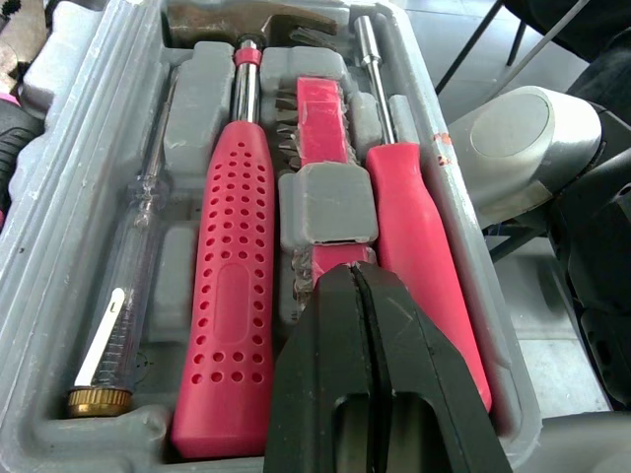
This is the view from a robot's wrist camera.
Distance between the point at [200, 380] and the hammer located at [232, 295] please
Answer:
2.1 centimeters or so.
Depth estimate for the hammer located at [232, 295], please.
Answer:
I'd say 9.8 centimeters.
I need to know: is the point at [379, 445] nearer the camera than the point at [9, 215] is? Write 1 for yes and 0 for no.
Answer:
1
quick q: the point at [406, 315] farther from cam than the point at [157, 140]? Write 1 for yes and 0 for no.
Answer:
0
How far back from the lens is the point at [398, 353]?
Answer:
Estimated at 6.2 centimeters.
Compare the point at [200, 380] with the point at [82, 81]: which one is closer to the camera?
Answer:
The nearer one is the point at [200, 380].
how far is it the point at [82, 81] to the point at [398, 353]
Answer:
13.4 centimeters or so.
